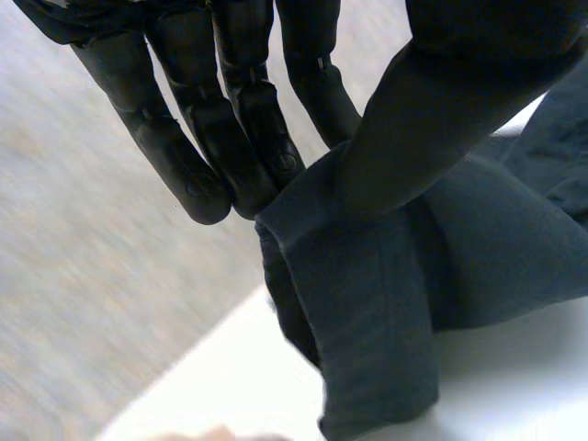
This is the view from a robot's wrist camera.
Relative to the camera, the spot at pixel (133, 153) sits at a depth of 0.547 metres.
The spot at pixel (178, 269) appears at a camera distance of 0.578 metres.
The depth at the spot at pixel (88, 420) is 0.537 metres.
Between the spot at pixel (251, 295) and the spot at pixel (133, 153), the distance is 0.295 metres.
